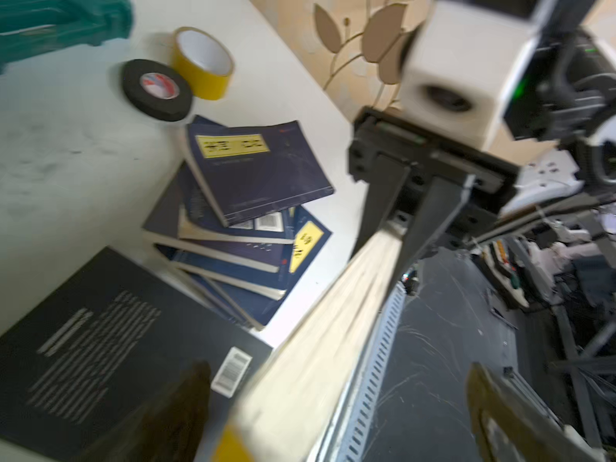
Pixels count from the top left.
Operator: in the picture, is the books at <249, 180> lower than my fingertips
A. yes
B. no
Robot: B
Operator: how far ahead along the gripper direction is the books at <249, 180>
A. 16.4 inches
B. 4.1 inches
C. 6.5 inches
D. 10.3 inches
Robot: D
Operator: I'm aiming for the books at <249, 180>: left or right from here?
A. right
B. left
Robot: B
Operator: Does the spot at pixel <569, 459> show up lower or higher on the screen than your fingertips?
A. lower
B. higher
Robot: A
